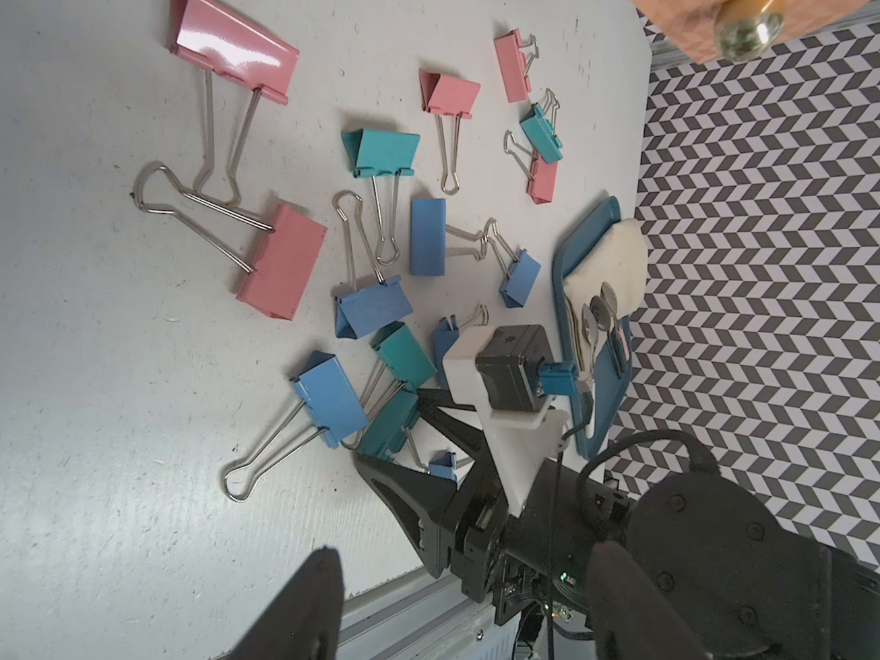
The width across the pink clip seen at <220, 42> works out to 26 mm.
